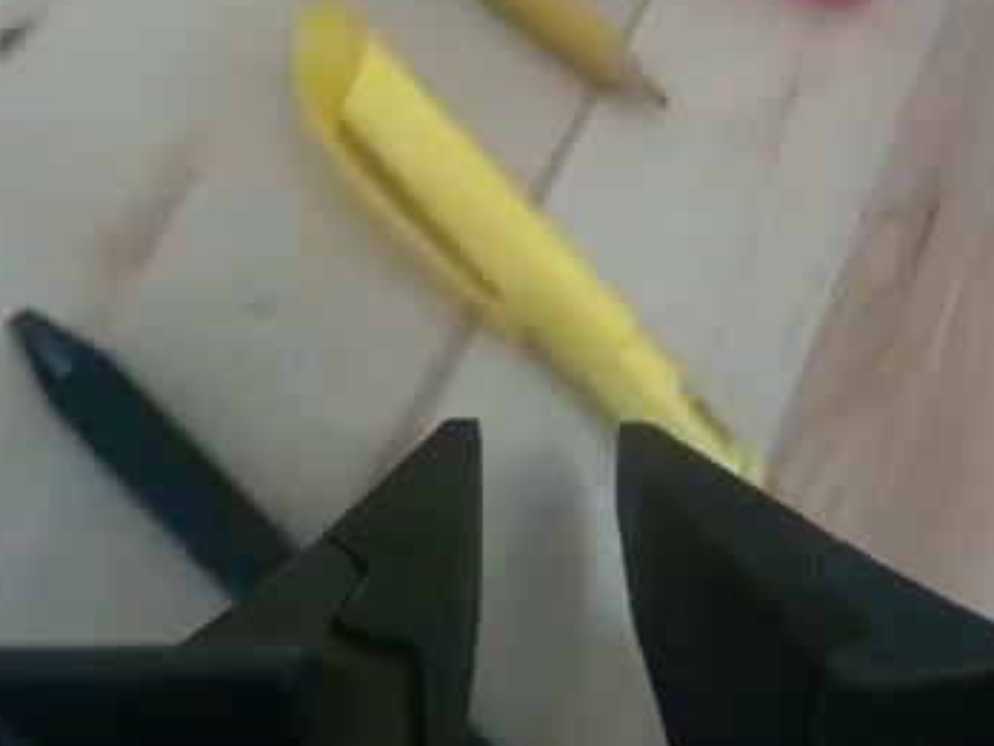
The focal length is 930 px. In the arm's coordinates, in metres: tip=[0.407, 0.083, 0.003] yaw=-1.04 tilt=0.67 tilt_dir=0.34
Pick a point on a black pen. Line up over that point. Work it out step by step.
Black pen: pixel (144, 450)
Going straight down, the gripper lands at: (527, 467)
Error right in the picture ≈ -0.048 m
Error up in the picture ≈ 0.001 m
Picture right, in the arm's axes = (cos(yaw), sin(yaw)) = (cos(-1.04), sin(-1.04)) = (0.506, -0.862)
Picture up, in the arm's axes = (-sin(yaw), cos(yaw)) = (0.862, 0.506)
Move = error right × picture right + error up × picture up = -0.048 × (0.506, -0.862) + 0.001 × (0.862, 0.506) = (-0.023, 0.042) m
New position = tip + move = (0.407, 0.083) + (-0.023, 0.042) = (0.384, 0.125) m
Distance to move = √((-0.023)² + 0.042²) = 0.048 m
Lined up before moving (within 0.02 m)? 0.048 ≥ 0.02, so no
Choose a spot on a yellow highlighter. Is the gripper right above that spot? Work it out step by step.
Yellow highlighter: pixel (489, 247)
Going straight down, the gripper lands at: (527, 467)
Error right in the picture ≈ -0.006 m
Error up in the picture ≈ 0.028 m
Picture right, in the arm's axes = (cos(yaw), sin(yaw)) = (cos(-1.04), sin(-1.04)) = (0.506, -0.862)
Picture up, in the arm's axes = (-sin(yaw), cos(yaw)) = (0.862, 0.506)
Move = error right × picture right + error up × picture up = -0.006 × (0.506, -0.862) + 0.028 × (0.862, 0.506) = (0.021, 0.019) m
New position = tip + move = (0.407, 0.083) + (0.021, 0.019) = (0.428, 0.102) m
Distance to move = √(0.021² + 0.019²) = 0.028 m
Lined up (within 0.02 m)? 0.028 ≥ 0.02, so no
